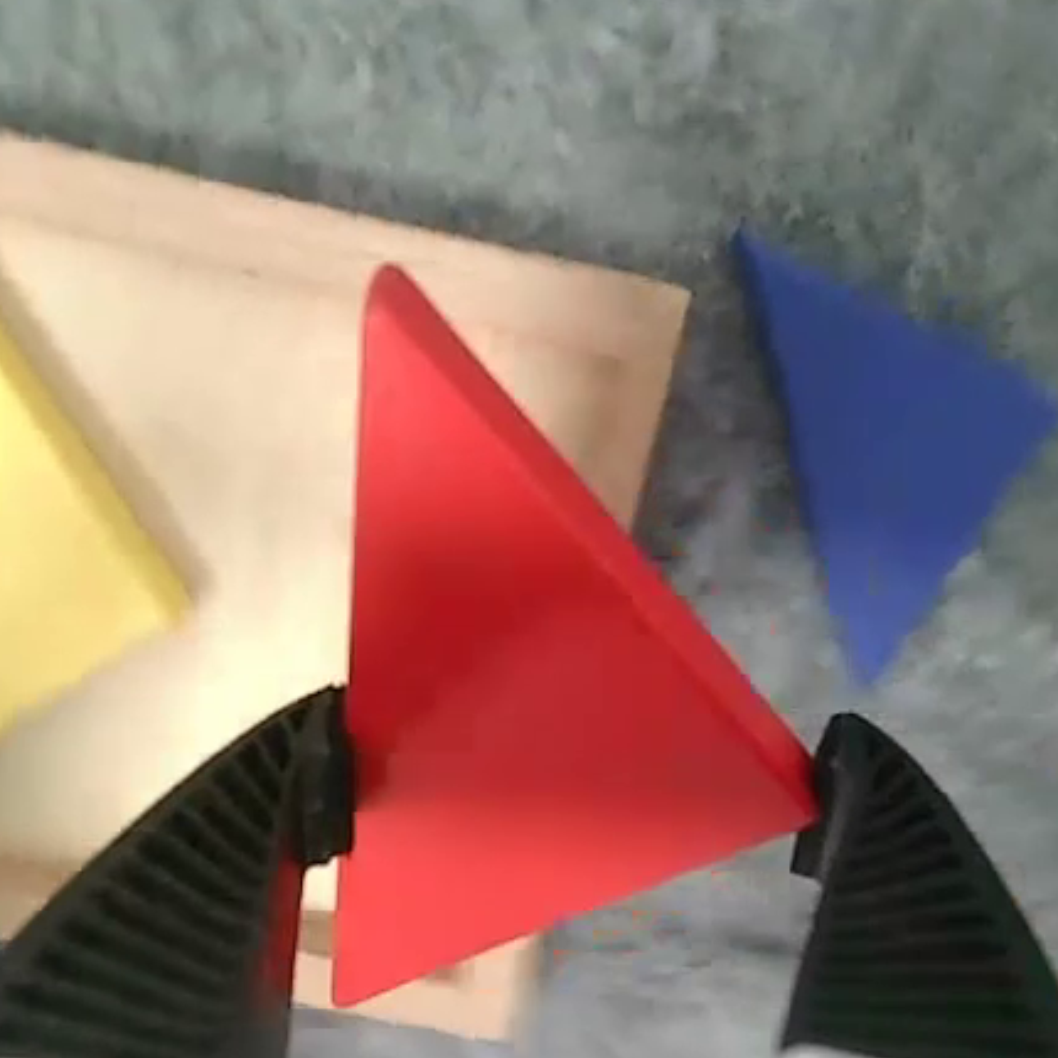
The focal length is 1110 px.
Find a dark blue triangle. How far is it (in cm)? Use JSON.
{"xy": [896, 446], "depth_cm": 14.9}
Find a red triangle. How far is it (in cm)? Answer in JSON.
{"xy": [513, 729], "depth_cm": 10.8}
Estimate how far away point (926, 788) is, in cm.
10.5
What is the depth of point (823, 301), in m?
0.144
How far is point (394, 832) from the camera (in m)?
0.121
